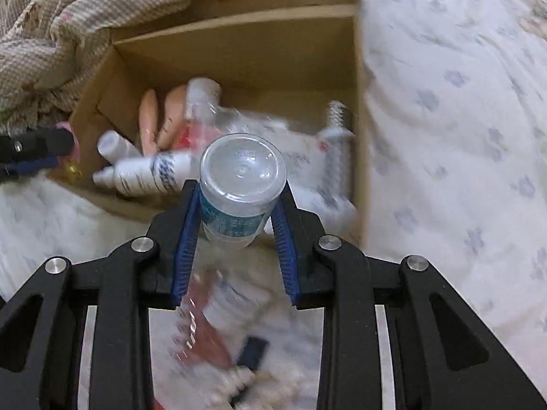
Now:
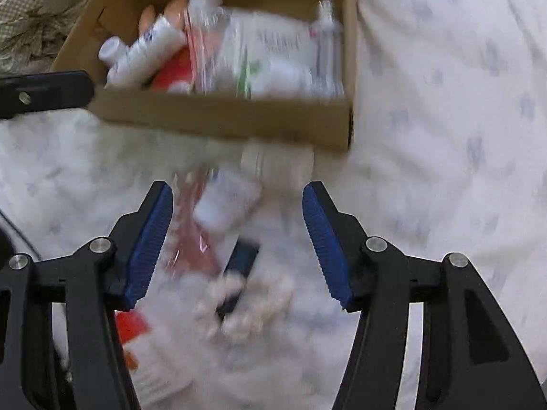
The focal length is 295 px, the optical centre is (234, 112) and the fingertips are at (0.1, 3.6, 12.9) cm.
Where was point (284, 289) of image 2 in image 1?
[292, 378]
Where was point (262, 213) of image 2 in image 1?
[270, 316]
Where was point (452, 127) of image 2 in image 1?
[454, 219]
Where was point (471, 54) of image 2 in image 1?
[474, 142]
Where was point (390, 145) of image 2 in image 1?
[394, 243]
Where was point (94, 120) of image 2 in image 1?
[95, 208]
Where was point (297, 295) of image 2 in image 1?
[305, 383]
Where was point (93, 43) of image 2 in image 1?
[91, 130]
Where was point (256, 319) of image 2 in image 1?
[266, 405]
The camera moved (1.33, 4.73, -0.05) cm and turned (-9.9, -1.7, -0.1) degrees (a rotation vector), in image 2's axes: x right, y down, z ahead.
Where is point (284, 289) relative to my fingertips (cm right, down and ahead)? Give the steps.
In image 1: (292, 378)
Lens distortion: too large to triangulate
Estimated depth ~ 18.8 cm
Right of the camera ~ 3.7 cm
Down from the camera ~ 13.1 cm
Offset = (right, down, depth) - fingertips = (3.7, 13.1, 18.8) - (0.1, 3.6, 12.9) = (3.6, 9.5, 5.9) cm
Would the fingertips close on that exact spot? no
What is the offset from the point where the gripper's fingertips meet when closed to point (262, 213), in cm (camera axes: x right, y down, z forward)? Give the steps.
In image 1: (270, 316)
Lens distortion: too large to triangulate
Estimated depth ~ 22.3 cm
Right of the camera ~ 2.2 cm
Down from the camera ~ 8.0 cm
Offset = (right, down, depth) - fingertips = (2.2, 8.0, 22.3) - (0.1, 3.6, 12.9) = (2.1, 4.4, 9.4) cm
Would the fingertips close on that exact spot? no
